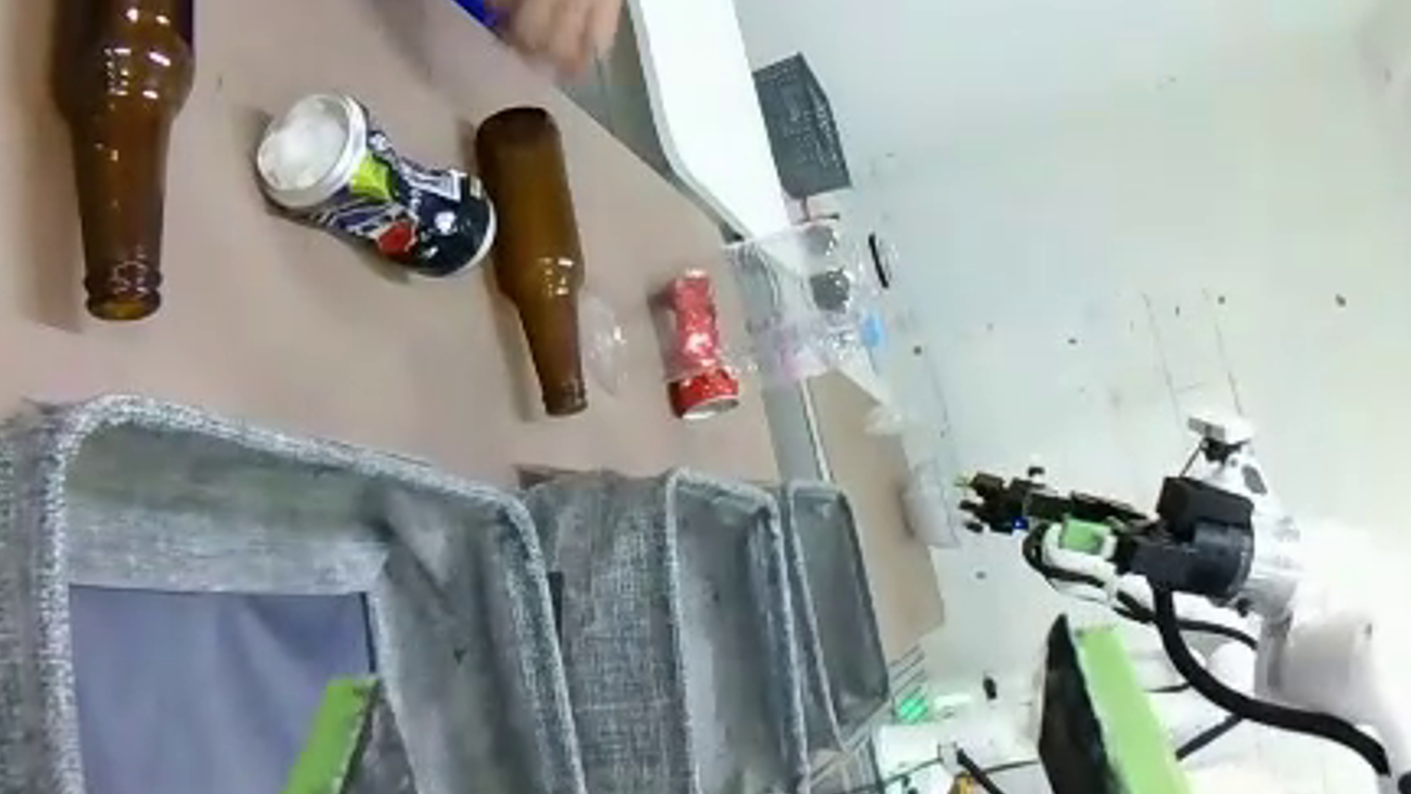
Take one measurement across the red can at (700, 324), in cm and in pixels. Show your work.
Real size: about 12.9 cm
Edge pixels: (697, 271), (706, 415)
Size in the image = sqrt((706 - 697)^2 + (415 - 271)^2) = 144 px
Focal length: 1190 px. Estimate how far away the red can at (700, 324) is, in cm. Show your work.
Distance = focal length * real size / size in the image = 1190 * 12.9 / 144 = 106.6 cm
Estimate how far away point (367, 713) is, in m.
0.128
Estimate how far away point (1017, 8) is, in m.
3.082
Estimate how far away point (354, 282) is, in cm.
55.8
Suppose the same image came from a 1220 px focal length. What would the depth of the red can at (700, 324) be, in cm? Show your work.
Distance = focal length * real size / size in the image = 1220 * 12.9 / 144 = 109.3 cm
